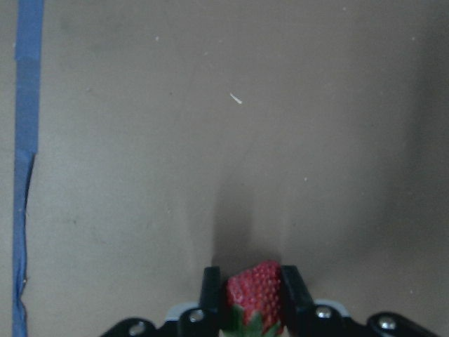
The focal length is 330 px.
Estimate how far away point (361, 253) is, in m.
0.158
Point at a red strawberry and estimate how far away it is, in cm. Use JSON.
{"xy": [253, 291], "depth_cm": 13.7}
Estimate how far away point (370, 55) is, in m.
0.141
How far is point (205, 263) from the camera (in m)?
0.157
